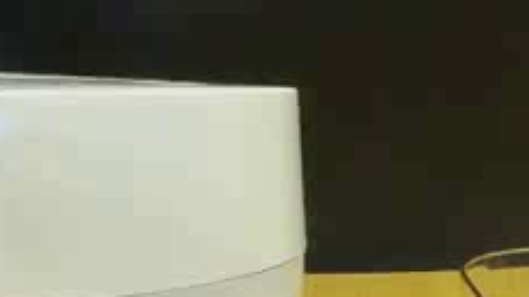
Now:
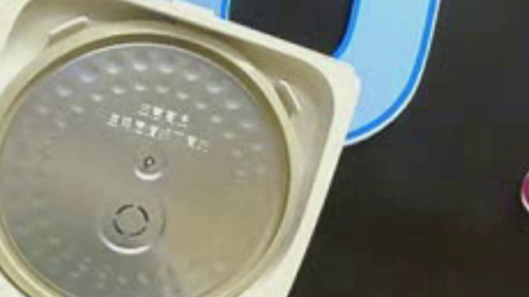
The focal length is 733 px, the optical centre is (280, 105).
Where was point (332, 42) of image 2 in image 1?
out of view
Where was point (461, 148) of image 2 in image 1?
out of view
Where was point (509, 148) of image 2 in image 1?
out of view
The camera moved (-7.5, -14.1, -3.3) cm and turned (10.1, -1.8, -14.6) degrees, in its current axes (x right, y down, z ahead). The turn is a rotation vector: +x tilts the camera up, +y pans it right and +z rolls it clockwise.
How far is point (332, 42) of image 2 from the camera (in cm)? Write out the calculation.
Same point in image 1: out of view, so can't triangulate
Estimated depth ≈ 60.1 cm
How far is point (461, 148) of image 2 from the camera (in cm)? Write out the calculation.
Same point in image 1: out of view, so can't triangulate
Estimated depth ≈ 59.8 cm
